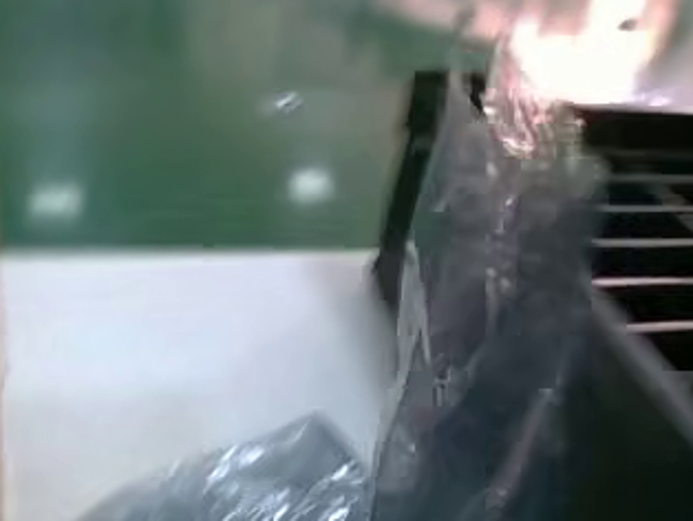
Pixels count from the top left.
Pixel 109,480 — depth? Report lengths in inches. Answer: 17.3
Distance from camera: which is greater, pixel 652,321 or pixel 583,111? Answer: pixel 583,111
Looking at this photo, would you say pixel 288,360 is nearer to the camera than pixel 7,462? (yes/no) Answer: No
